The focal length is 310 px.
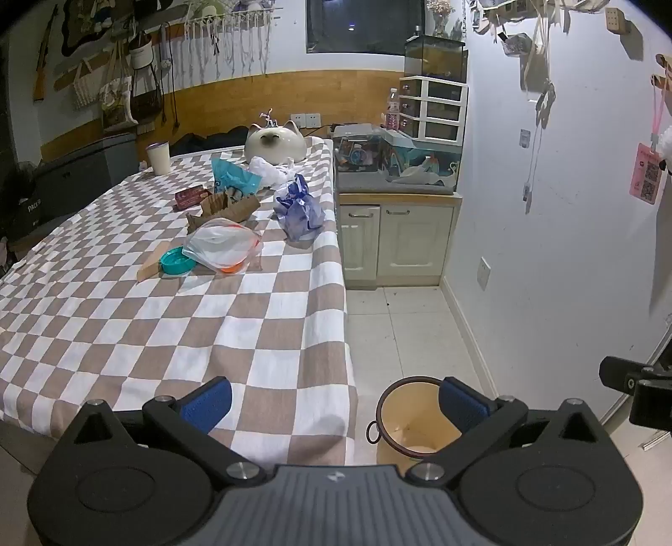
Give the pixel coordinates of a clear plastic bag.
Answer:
[221,246]

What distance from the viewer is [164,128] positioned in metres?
1.53

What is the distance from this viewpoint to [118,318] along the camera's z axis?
0.28 metres

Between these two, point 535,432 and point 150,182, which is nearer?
point 535,432

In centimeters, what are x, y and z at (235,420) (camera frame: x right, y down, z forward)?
(-6.9, 7.3, 19.3)

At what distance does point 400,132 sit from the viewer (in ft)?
4.13

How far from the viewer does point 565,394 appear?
1.915 feet

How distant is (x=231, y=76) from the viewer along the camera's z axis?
1.39 metres

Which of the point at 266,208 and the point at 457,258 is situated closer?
the point at 266,208

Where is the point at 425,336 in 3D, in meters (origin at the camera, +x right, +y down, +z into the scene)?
(0.369, 0.116, 1.328)

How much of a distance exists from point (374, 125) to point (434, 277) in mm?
887

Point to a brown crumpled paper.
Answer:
(229, 210)

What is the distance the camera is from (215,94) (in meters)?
1.45

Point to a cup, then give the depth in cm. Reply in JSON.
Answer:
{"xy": [158, 158], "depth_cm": 83.7}

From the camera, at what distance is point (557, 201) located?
23.50 inches

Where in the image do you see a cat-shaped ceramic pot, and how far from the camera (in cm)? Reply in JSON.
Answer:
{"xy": [275, 145], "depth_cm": 73.4}

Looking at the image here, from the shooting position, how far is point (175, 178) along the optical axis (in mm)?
791

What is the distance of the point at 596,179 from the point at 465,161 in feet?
2.62

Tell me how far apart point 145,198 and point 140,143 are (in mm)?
1440

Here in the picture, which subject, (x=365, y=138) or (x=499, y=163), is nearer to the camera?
(x=499, y=163)

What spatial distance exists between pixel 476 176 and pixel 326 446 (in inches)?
47.04

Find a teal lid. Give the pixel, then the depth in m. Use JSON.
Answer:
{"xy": [177, 261], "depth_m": 0.366}

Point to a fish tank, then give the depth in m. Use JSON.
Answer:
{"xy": [395, 162], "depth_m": 1.246}
